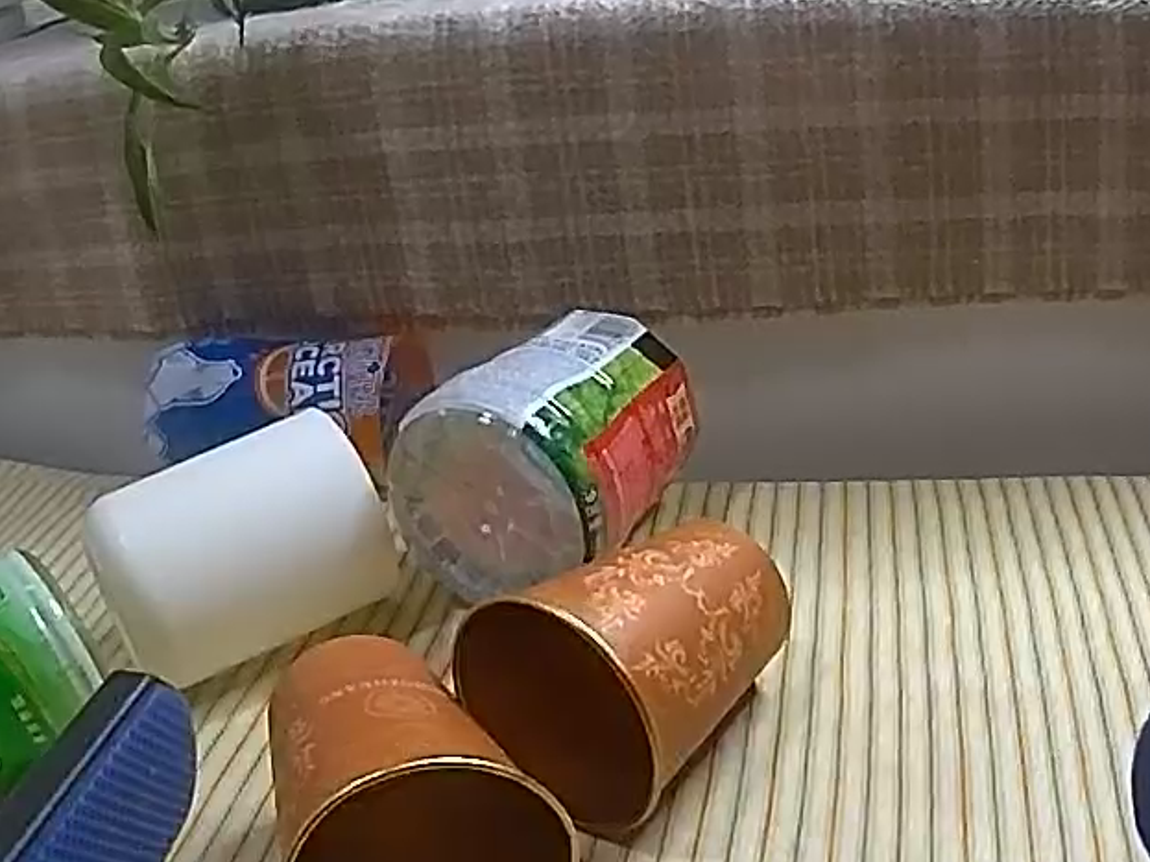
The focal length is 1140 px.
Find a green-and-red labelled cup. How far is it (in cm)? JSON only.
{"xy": [543, 456], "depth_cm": 36.1}
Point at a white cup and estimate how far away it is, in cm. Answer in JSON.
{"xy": [242, 560], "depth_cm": 35.0}
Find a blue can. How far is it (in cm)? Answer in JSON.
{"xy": [277, 379], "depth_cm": 46.6}
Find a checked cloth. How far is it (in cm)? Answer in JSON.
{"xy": [646, 155], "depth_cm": 45.0}
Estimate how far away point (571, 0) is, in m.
0.439
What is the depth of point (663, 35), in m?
0.431
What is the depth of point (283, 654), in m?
0.383
